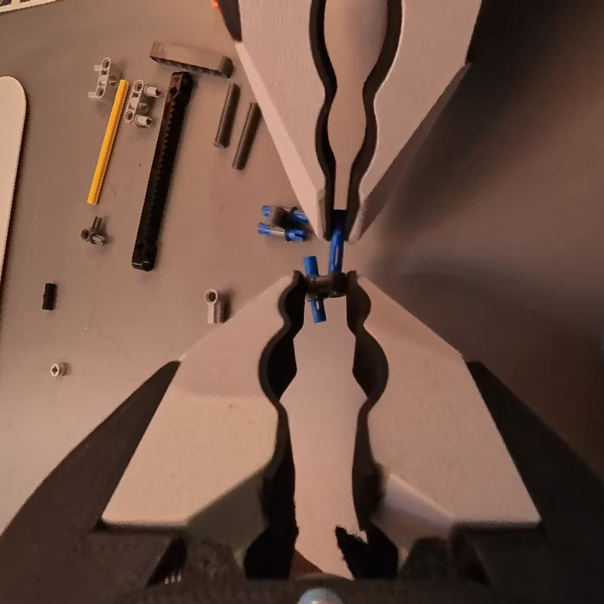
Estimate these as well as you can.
depth diff the spot at pixel (298, 388) - the grey desk at (501, 200):
2.8 cm
depth to the dark grey connector at (327, 286):
14.2 cm
proximity winner the spot at pixel (393, 324) vs the spot at pixel (224, 45):
the spot at pixel (393, 324)
the spot at pixel (460, 190) depth estimate:
15.8 cm
Euclidean distance the dark grey connector at (327, 286) to the grey desk at (501, 200):
7.1 cm
true distance the spot at pixel (12, 203) to the spot at pixel (298, 388):
23.9 cm
